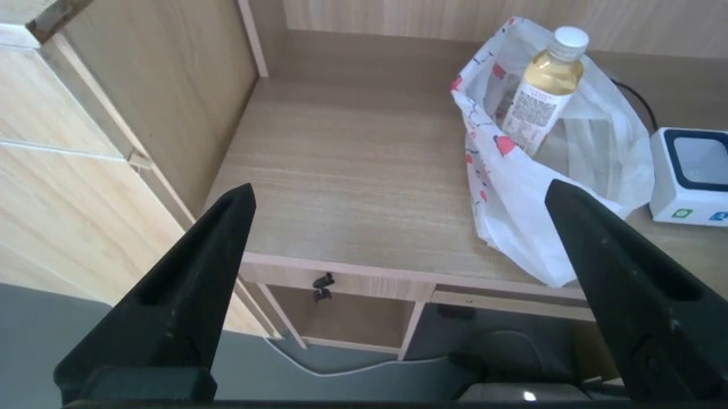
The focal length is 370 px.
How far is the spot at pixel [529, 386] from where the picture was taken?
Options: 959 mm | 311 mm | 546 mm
959 mm
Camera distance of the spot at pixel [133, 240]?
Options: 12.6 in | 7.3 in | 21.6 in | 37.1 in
21.6 in
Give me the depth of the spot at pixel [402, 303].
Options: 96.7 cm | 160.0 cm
96.7 cm
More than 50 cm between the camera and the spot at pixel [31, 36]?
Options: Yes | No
No
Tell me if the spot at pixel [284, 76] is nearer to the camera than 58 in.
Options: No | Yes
Yes
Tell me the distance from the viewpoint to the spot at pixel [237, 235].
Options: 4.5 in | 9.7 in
4.5 in
